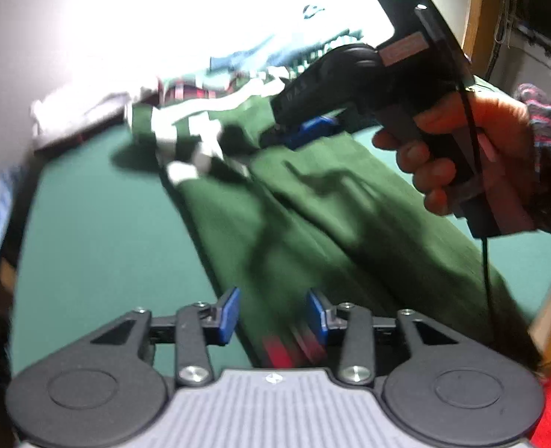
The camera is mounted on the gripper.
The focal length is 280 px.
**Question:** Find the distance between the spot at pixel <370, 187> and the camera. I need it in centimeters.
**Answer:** 26.1 centimeters

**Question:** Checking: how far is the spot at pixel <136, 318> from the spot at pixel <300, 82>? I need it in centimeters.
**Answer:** 16.9 centimeters

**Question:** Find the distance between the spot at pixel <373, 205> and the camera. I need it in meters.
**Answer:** 0.244 meters

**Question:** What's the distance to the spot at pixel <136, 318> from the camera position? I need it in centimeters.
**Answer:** 8.5 centimeters

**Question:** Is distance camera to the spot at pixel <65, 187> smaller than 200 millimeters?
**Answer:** Nope

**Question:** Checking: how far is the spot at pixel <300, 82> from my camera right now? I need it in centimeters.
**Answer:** 17.0 centimeters

